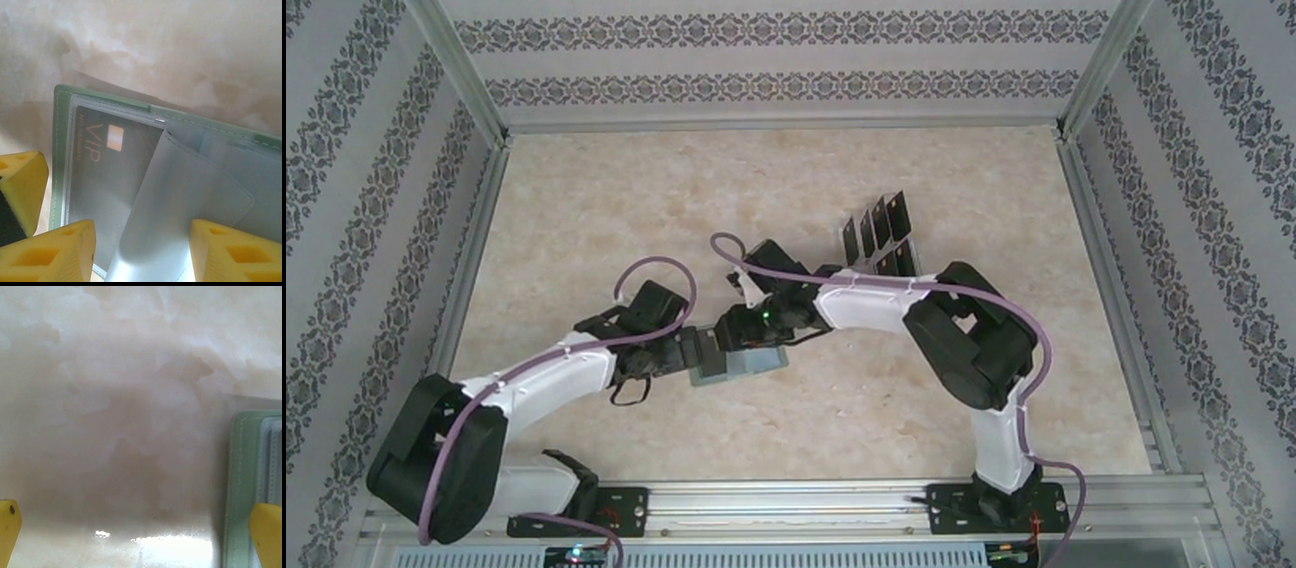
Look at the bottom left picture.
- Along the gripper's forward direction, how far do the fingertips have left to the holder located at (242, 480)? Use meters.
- approx. 0.014 m
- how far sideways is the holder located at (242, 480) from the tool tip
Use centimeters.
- right by 4.9 cm
